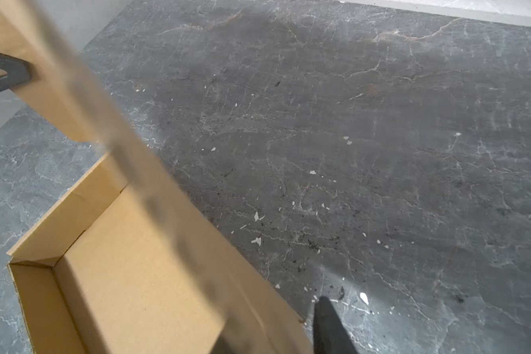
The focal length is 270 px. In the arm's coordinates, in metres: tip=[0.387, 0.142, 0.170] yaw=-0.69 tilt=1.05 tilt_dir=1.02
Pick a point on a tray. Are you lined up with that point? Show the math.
Tray: pixel (116, 288)
Where the gripper would land if lowered vertically: (332, 327)
Error right in the image: about -0.219 m
Error up in the image: about 0.033 m
Image right, in the arm's axes = (cos(yaw), sin(yaw)) = (cos(-0.69), sin(-0.69)) = (0.771, -0.637)
Image up, in the arm's axes = (-sin(yaw), cos(yaw)) = (0.637, 0.771)
Move = error right * image right + error up * image up = -0.219 * (0.771, -0.637) + 0.033 * (0.637, 0.771) = (-0.148, 0.165) m
Goal = tip + move = (0.387, 0.142) + (-0.148, 0.165) = (0.239, 0.307) m
Length of the move = sqrt((-0.148)^2 + 0.165^2) = 0.222 m
Lined up (within 0.02 m)? 0.222 >= 0.02, so no
